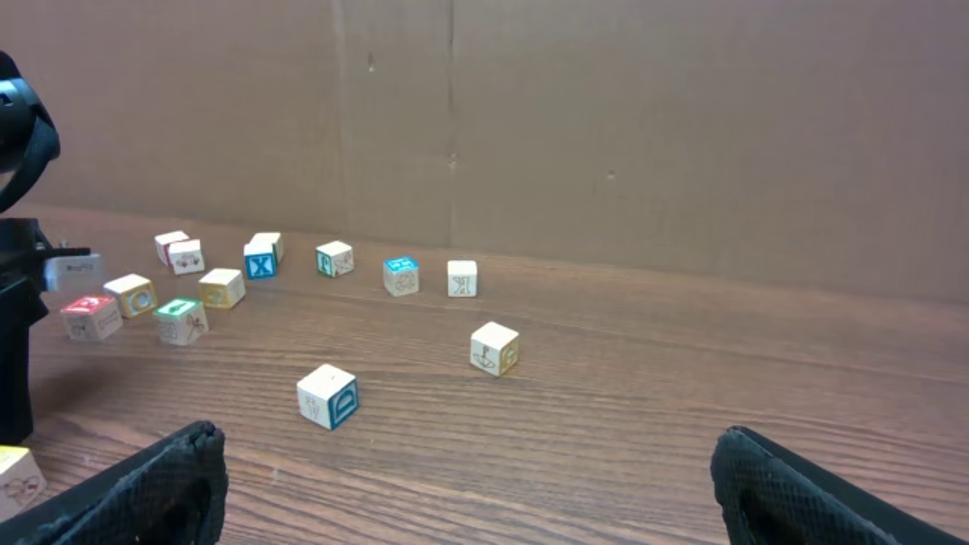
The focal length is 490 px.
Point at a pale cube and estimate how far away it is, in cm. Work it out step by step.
Location: (327, 394)
Edge pixels: (305, 417), (349, 373)
Size in the image = √((349 − 305)² + (417 − 373)²) = 62 px
Physical size ≈ 4.4 cm
Depth = focal length × physical size ÷ size in the image = 490 × 4.4 ÷ 62 = 34.8 cm
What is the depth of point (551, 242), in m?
0.626
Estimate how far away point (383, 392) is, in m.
0.387
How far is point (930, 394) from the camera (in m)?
0.401
